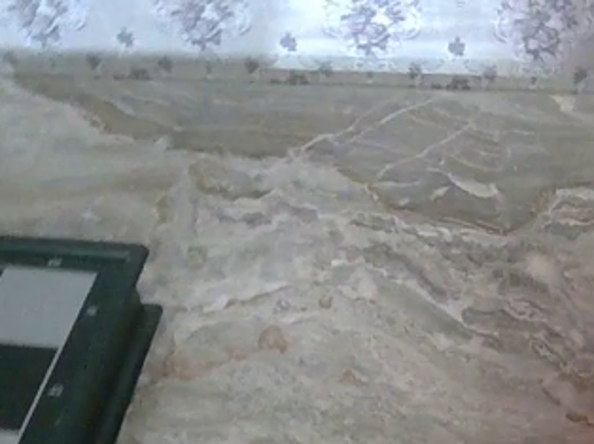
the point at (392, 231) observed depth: 40 cm.
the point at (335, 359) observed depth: 33 cm.
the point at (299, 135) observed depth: 47 cm.
